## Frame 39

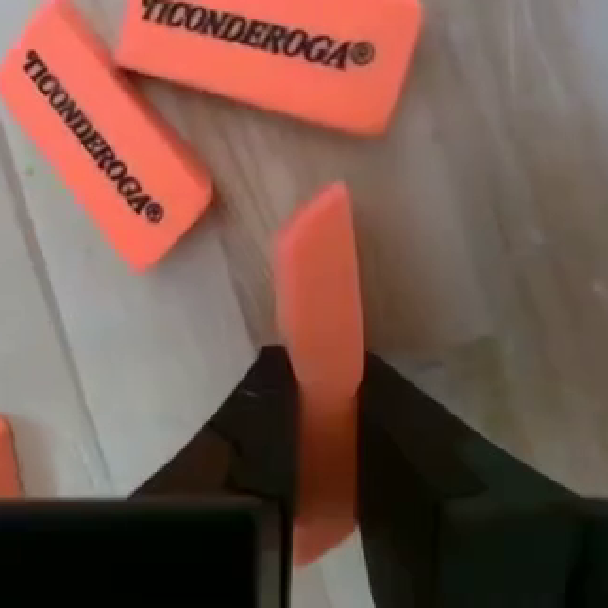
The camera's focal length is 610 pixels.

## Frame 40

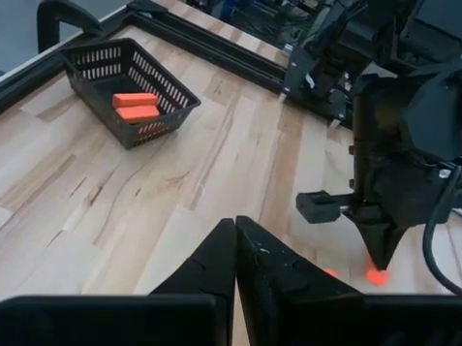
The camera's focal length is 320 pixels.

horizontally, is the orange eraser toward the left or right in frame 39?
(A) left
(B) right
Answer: A
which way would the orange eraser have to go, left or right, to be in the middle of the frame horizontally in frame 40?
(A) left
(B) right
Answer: B
